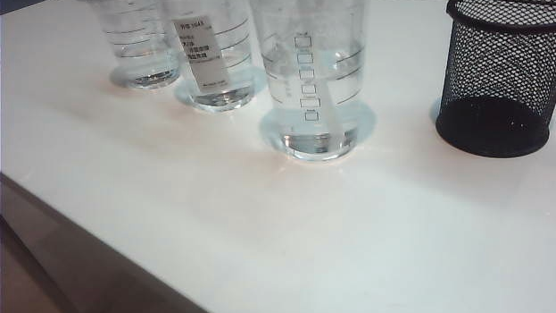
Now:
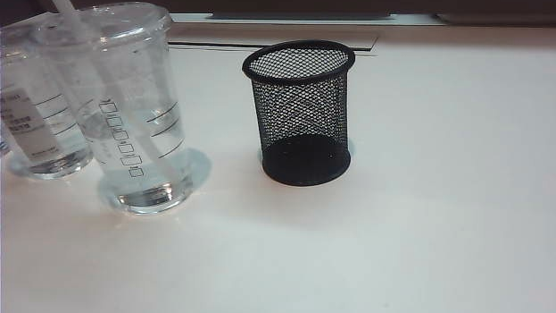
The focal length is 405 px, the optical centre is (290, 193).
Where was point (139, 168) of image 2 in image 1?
[316, 112]
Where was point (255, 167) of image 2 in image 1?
[427, 127]
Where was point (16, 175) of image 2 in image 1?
[182, 103]
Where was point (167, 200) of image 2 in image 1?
[332, 150]
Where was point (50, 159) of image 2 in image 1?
[214, 92]
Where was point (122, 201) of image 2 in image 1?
[287, 144]
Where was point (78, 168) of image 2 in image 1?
[238, 105]
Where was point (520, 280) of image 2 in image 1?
out of view
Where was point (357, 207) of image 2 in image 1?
out of view
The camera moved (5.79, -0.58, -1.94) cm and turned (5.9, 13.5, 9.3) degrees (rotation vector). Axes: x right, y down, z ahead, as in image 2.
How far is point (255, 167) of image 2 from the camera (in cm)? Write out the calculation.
Same point in image 1: (427, 127)
Lens distortion: small
Without the rotation = (427, 127) rotated by (-5.9, -13.5, -9.3) degrees = (318, 159)
Disparity in x = 318 - 255 = 63 px
Pixels from centre = 318 - 290 = 28 px
Depth = (focal length * move right - pixels from centre * move ahead) / disparity = (405 * 5.79 - 28 * (-1.94)) / 63 = (2344.95 - (-54.32)) / 63 = 2399.27 / 63 = 38.1 cm
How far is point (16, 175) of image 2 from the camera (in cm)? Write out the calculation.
Same point in image 1: (182, 103)
Lens distortion: small
Without the rotation = (182, 103) rotated by (-5.9, -13.5, -9.3) degrees = (62, 167)
Disparity in x = 62 - 16 = 46 px
Pixels from centre = 62 - 290 = -228 px
Depth = (focal length * move right - pixels from centre * move ahead) / disparity = (405 * 5.79 - (-228) * (-1.94)) / 46 = (2344.95 - 442.32) / 46 = 1902.63 / 46 = 41.4 cm
